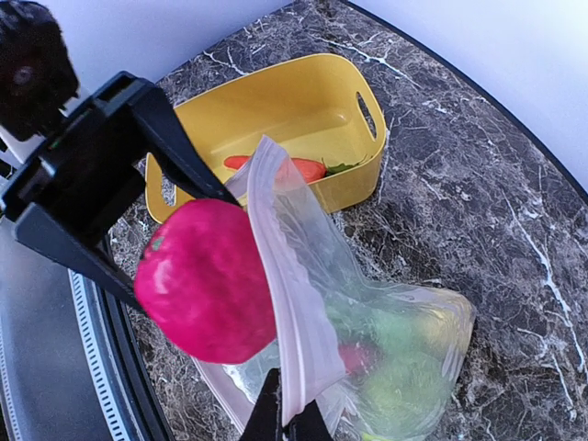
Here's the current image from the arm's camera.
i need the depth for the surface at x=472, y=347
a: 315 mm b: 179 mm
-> a
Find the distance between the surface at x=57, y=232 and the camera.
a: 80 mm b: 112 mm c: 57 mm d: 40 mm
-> b
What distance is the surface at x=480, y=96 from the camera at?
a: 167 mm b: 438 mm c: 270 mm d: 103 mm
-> b
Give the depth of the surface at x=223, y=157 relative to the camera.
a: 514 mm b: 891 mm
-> a
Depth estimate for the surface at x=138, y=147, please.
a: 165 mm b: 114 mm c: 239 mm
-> a
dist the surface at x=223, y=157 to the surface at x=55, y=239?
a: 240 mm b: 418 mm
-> b
